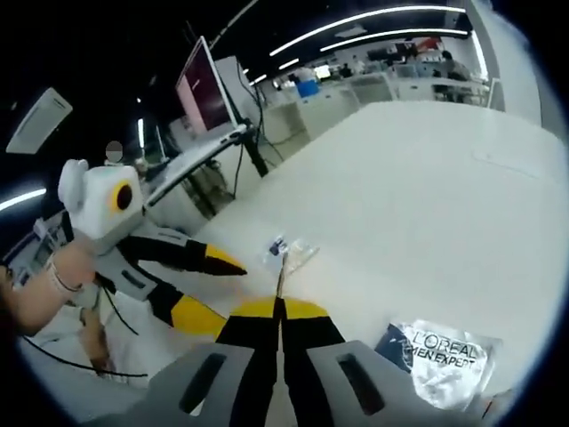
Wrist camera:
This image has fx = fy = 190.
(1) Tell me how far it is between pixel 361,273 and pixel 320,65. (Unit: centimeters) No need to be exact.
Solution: It comes to 548 centimeters.
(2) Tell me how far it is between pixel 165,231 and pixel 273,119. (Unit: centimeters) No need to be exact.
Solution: It comes to 346 centimeters.
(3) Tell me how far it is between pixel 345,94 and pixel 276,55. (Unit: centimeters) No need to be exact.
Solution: It comes to 355 centimeters.
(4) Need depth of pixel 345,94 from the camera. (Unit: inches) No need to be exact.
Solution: Roughly 70 inches.
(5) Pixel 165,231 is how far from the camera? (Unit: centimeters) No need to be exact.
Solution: I'd estimate 18 centimeters.
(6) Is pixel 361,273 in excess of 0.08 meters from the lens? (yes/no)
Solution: Yes.
